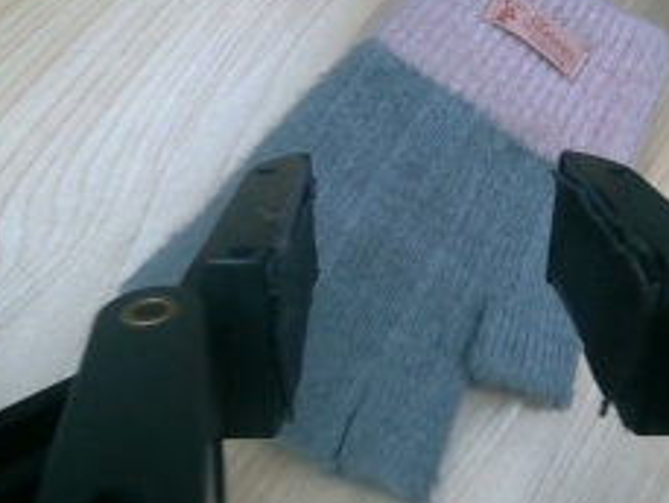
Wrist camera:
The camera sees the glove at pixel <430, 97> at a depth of 192 millimetres.
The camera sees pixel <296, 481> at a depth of 174 millimetres.
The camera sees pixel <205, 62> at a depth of 207 millimetres.
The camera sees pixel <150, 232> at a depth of 191 millimetres.
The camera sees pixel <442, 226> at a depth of 185 millimetres.
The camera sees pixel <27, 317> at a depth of 184 millimetres.
